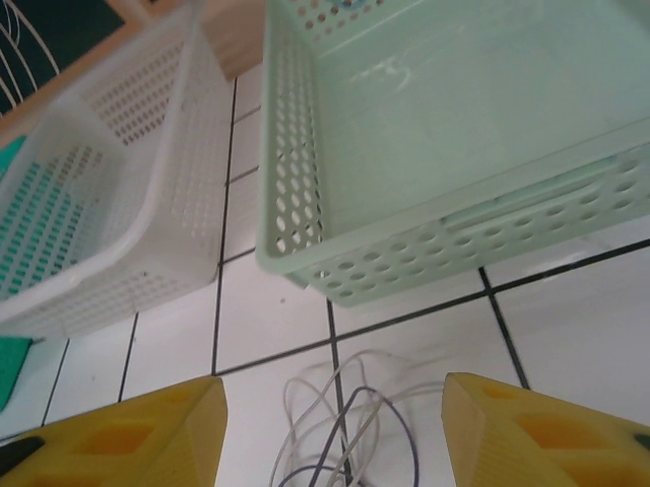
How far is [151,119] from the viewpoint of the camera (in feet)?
1.743

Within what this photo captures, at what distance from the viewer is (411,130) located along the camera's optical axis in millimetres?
317

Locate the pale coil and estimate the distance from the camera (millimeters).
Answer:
(370, 415), 224 millimeters

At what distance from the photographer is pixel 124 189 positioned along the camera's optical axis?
51.1 centimetres

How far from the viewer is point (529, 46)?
299mm

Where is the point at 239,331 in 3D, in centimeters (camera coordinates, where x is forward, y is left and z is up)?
(30.2, 6.4, -6.3)

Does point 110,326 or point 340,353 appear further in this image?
point 110,326

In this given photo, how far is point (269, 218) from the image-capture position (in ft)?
0.739

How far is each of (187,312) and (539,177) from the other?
11.27 inches

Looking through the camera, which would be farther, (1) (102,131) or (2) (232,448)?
(1) (102,131)

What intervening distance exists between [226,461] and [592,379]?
0.693ft

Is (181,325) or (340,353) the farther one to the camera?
(181,325)

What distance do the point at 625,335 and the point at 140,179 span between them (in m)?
0.506

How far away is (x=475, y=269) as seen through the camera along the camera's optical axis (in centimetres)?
23.6

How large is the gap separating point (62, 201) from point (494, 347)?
0.482 meters

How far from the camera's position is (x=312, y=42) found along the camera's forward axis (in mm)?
423

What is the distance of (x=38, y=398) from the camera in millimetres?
385

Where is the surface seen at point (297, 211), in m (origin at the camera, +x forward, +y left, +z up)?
(0.258, 0.018, 0.023)
